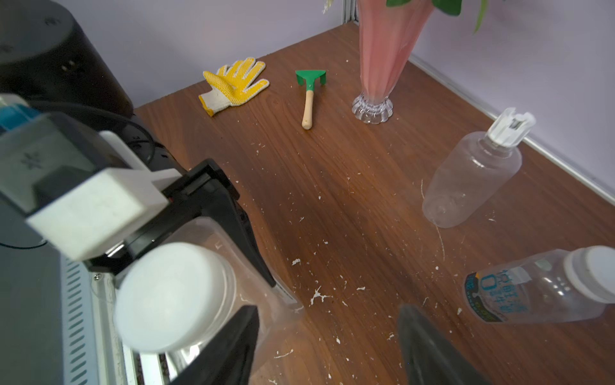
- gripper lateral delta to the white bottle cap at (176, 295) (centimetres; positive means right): -5.5
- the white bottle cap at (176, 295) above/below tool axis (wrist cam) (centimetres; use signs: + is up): 1.8
